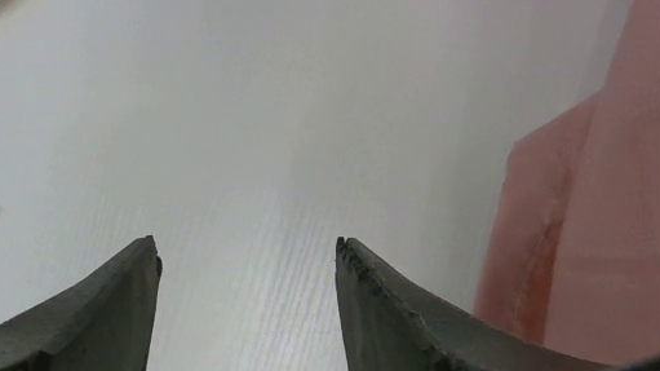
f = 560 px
Distance from the fingertips to the pink cloth @ (642, 261): 11.7 centimetres.
